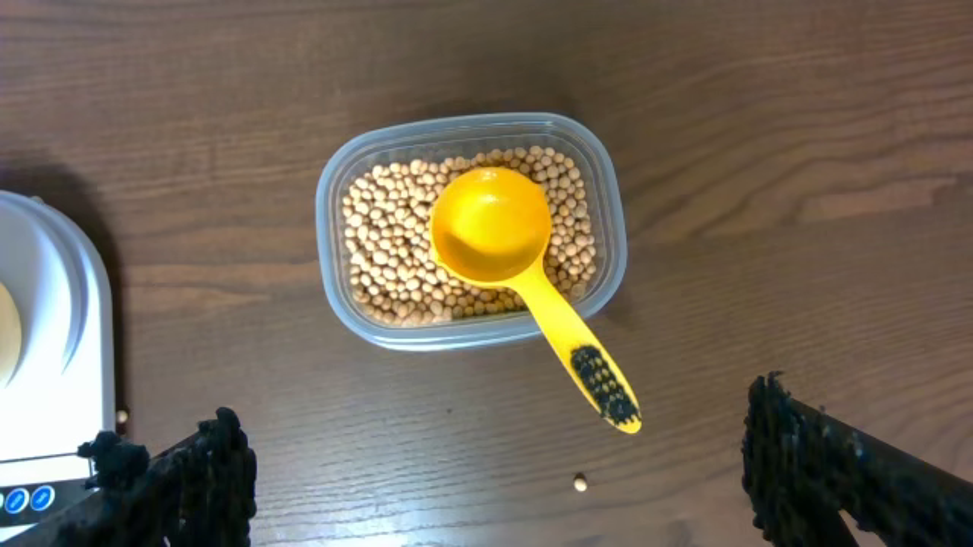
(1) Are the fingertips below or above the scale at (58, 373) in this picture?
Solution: The fingertips appear below the scale at (58, 373) in the picture.
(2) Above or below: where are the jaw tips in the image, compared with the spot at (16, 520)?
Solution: In the image, the jaw tips are above the spot at (16, 520).
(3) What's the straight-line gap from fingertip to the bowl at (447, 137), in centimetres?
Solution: The fingertips are 20.5 centimeters from the bowl.
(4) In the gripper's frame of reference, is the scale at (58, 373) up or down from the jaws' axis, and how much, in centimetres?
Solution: Move 9.8 centimeters down.
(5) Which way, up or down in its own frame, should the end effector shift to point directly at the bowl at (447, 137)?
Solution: Shift up.
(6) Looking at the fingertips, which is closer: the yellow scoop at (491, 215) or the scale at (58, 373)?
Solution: Closer one's the yellow scoop.
